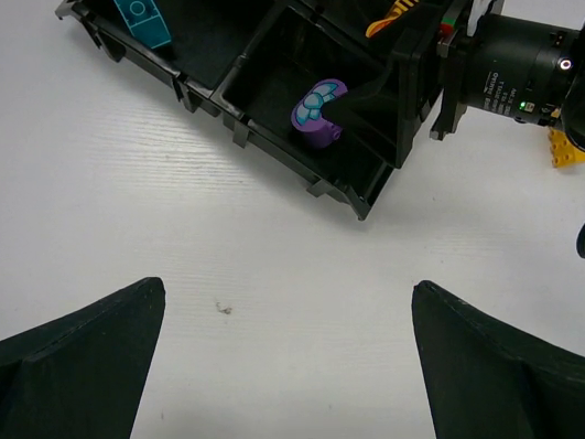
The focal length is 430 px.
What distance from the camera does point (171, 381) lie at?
1.361 ft

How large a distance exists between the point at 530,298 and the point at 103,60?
52.0 cm

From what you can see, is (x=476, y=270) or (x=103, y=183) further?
(x=476, y=270)

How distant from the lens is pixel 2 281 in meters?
0.407

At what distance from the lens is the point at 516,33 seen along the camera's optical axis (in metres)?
0.250

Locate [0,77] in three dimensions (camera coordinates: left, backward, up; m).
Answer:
(0.285, -0.428, 0.138)

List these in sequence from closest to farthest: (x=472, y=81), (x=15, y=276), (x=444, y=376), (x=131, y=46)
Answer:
(x=444, y=376) → (x=472, y=81) → (x=131, y=46) → (x=15, y=276)

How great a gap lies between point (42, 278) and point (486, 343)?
42.9 cm

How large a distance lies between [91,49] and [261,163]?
0.672 feet

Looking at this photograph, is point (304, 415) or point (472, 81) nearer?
point (472, 81)

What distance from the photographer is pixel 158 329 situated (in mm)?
145

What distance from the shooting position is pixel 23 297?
0.408 metres

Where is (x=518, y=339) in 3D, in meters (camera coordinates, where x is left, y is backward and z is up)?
(-0.049, -0.090, -0.026)

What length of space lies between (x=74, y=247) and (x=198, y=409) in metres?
0.199

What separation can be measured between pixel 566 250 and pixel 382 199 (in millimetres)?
225

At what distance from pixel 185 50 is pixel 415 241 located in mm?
312

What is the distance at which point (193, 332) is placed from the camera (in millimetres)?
422

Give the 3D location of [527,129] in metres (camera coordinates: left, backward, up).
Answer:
(-0.270, -0.491, 0.103)

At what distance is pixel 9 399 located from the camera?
7.2cm

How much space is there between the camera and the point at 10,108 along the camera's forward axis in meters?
0.426

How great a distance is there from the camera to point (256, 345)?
42.8cm

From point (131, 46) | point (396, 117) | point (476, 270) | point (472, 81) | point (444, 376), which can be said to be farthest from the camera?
point (476, 270)

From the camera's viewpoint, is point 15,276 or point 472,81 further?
point 15,276
